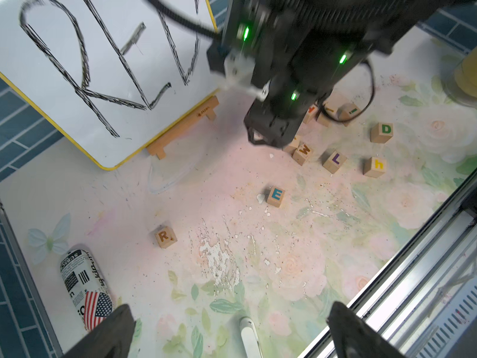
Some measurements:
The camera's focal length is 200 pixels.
The gap between the jaw tips and the American flag is about 0.395 m.
With the gripper as reference, the plain block seen at [337, 159] sits to the right.
Along the gripper's pointing direction, the plain block seen at [337, 159] lies ahead of the fingertips by 0.337 m.
For alignment with the small light-wood letter cube seen at [166, 236], the direction of travel is left.
